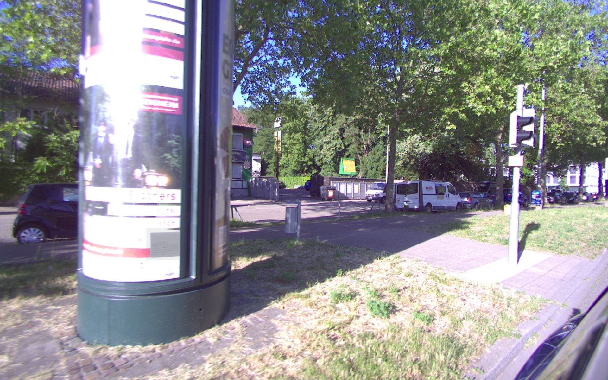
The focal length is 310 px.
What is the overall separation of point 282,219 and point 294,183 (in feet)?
132

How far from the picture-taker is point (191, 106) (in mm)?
2926

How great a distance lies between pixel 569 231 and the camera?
32.3 ft

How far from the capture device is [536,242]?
826 centimetres

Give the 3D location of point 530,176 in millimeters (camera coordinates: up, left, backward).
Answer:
(1774, -44952, -61259)

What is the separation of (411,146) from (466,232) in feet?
86.8

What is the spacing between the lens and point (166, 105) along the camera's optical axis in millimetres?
2862

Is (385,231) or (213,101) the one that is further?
(385,231)

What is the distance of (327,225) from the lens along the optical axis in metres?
10.7

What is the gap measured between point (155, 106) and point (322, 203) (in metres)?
23.3

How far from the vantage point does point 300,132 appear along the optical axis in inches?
1956

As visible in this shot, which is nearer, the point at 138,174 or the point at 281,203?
the point at 138,174

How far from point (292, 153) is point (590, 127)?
4499 centimetres

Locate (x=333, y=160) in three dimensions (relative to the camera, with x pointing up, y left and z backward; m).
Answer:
(3.88, -5.13, -48.35)

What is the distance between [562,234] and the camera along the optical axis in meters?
9.26

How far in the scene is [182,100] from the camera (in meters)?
2.91

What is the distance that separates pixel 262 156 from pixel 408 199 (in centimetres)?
5514

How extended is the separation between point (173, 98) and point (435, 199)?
57.5 feet

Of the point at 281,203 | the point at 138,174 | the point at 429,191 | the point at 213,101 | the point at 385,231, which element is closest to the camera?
the point at 138,174

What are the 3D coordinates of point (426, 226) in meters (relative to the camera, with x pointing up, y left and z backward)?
(-1.34, -4.32, -10.78)

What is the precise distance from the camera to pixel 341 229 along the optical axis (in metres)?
9.79

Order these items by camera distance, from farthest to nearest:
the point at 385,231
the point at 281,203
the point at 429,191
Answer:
the point at 281,203
the point at 429,191
the point at 385,231
